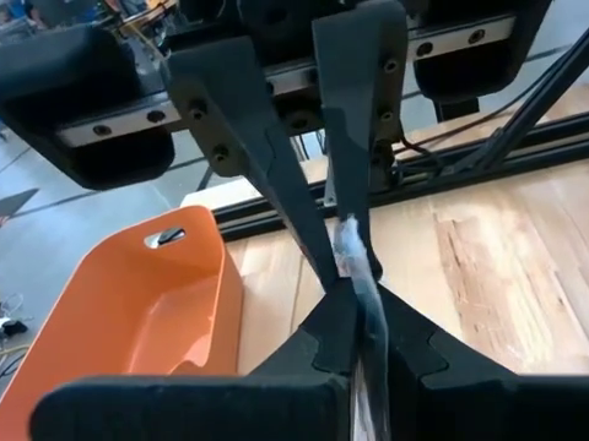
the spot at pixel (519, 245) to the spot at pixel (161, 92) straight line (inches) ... 15.7
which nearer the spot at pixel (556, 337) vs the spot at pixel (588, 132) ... spot at pixel (556, 337)
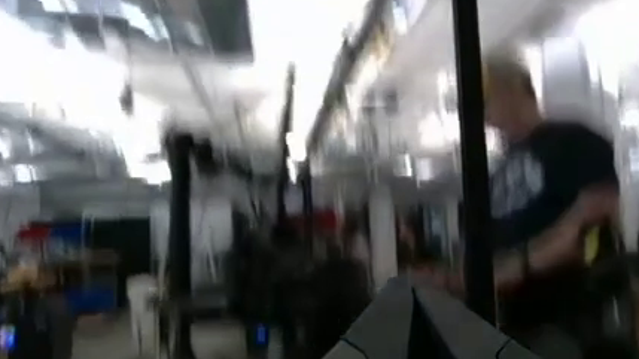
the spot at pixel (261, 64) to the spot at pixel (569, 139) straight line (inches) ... 124.4
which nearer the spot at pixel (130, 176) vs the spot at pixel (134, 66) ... spot at pixel (134, 66)
